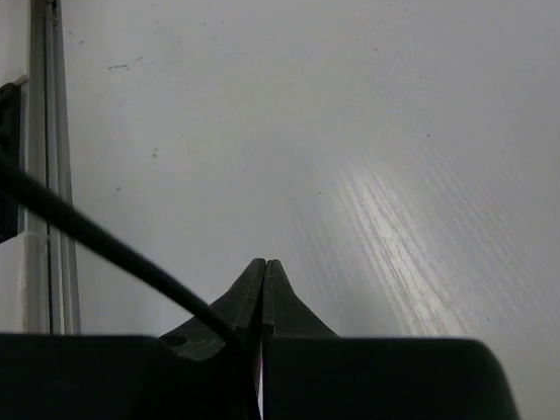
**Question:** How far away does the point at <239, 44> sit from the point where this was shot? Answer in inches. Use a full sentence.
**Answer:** From the look of it, the point at <239, 44> is 13 inches from the camera.

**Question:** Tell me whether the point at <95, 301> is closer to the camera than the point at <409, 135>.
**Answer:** no

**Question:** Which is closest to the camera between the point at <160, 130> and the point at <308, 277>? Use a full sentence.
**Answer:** From the camera's viewpoint, the closer of the point at <160, 130> and the point at <308, 277> is the point at <308, 277>.

